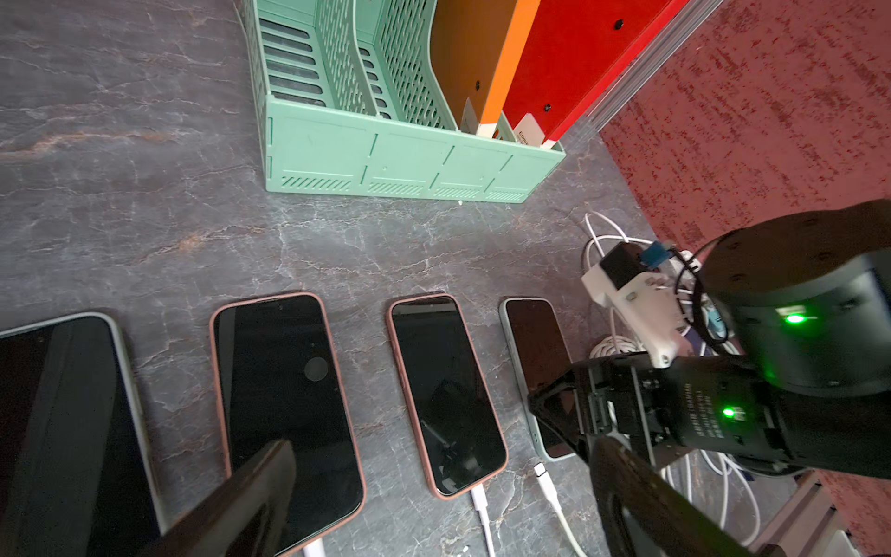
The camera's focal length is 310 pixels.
Q: Side of the pink-cased dark-screened phone near (459, 401) with respect to the end effector: left or right?
A: Right.
